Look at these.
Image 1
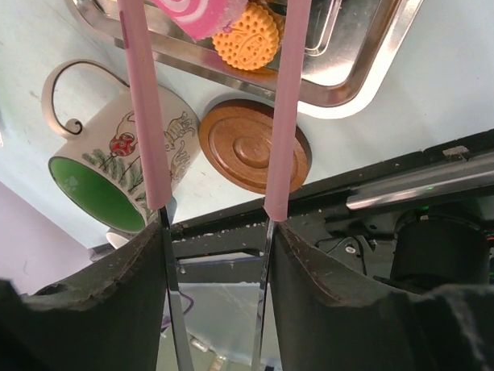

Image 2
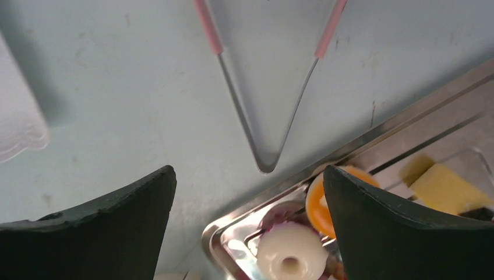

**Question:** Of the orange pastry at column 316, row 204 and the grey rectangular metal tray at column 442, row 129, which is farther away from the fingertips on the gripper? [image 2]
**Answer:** The grey rectangular metal tray.

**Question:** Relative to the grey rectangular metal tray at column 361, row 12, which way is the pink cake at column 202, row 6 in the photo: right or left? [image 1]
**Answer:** Left.

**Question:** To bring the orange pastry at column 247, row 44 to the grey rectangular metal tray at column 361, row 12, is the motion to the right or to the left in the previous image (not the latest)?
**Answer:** Right.

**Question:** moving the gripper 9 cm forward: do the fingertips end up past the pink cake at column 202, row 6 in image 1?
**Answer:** No.

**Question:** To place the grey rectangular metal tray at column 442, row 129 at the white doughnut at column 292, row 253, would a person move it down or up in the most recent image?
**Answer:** Down.

